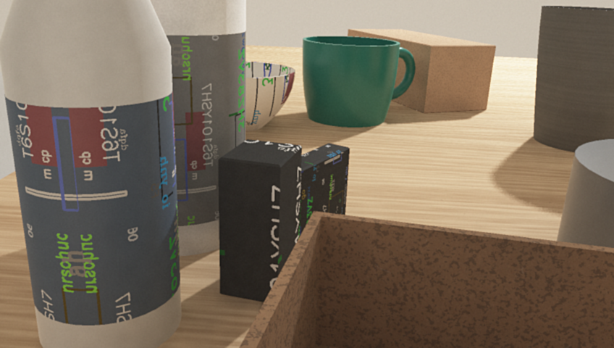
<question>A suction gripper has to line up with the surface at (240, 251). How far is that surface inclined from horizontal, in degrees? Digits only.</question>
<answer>90</answer>
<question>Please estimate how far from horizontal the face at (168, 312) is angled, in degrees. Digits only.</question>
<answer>90</answer>
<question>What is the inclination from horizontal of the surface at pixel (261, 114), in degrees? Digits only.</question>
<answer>54</answer>
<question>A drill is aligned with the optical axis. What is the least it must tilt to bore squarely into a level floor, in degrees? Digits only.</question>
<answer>71</answer>
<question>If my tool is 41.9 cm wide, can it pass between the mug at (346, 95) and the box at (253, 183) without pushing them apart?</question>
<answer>no</answer>
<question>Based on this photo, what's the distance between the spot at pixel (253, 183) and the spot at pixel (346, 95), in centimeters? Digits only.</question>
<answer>28.7</answer>
